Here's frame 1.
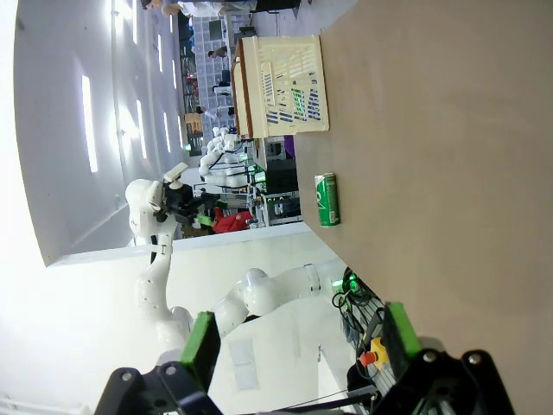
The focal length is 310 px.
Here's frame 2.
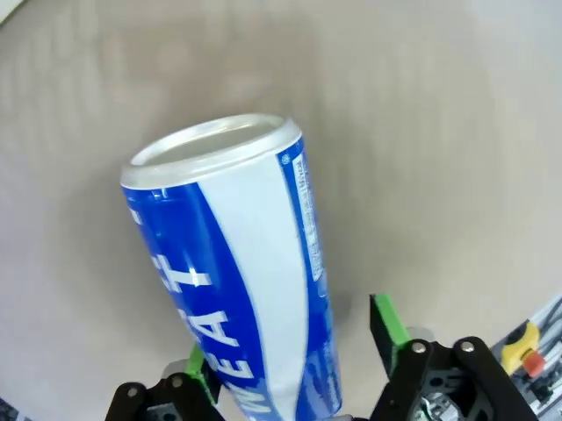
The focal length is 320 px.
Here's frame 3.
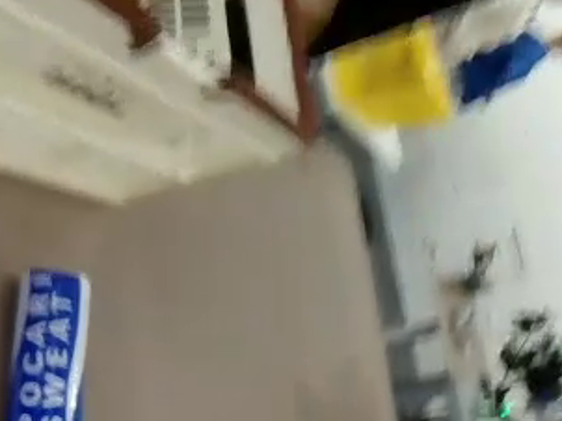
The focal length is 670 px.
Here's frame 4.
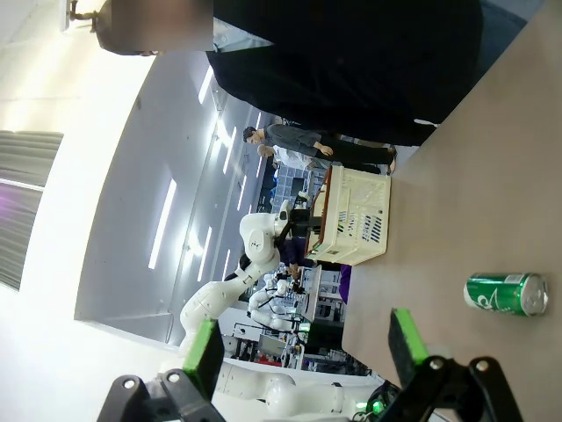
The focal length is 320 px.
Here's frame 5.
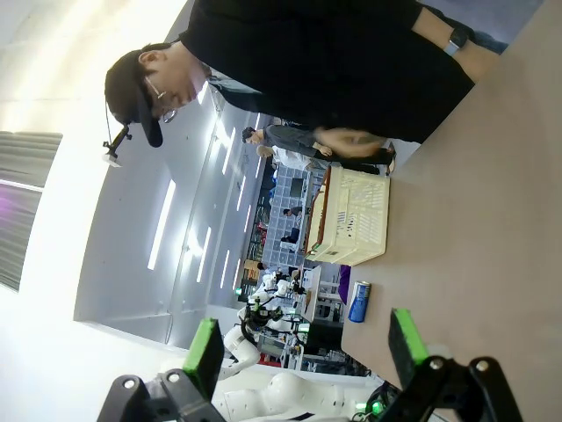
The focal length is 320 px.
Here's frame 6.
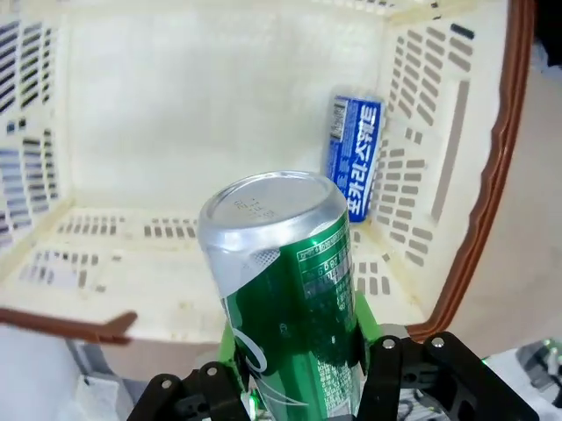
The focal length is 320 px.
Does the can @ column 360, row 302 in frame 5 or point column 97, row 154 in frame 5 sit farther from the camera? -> Between the can @ column 360, row 302 in frame 5 and point column 97, row 154 in frame 5, the more distant from the lens is point column 97, row 154 in frame 5.
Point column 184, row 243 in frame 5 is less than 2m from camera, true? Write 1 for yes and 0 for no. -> 0
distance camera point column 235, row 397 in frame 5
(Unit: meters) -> Point column 235, row 397 in frame 5 appears at a camera distance of 0.9m.
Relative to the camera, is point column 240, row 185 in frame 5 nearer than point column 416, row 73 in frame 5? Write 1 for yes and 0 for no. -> 0
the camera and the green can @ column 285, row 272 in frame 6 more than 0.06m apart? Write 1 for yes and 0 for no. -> 1
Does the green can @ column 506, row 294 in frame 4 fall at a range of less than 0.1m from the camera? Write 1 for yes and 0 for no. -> 0
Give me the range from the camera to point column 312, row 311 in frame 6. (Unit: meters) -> The estimated depth of point column 312, row 311 in frame 6 from the camera is 0.1m.
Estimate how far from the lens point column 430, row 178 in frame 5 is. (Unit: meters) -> Point column 430, row 178 in frame 5 appears at a camera distance of 0.6m.
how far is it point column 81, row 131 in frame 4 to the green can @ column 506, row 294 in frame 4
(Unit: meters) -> The segment joining point column 81, row 131 in frame 4 and the green can @ column 506, row 294 in frame 4 has a length of 2.7m.
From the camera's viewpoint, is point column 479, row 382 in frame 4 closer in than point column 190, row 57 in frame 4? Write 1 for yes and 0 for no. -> 1
